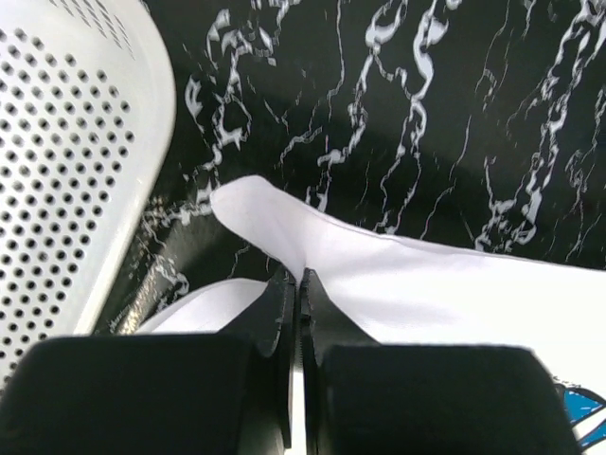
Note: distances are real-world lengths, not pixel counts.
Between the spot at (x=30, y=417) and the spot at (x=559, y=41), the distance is 41.0 cm.
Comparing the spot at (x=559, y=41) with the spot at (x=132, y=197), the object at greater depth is the spot at (x=559, y=41).
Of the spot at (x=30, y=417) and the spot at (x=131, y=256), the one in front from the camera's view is the spot at (x=30, y=417).
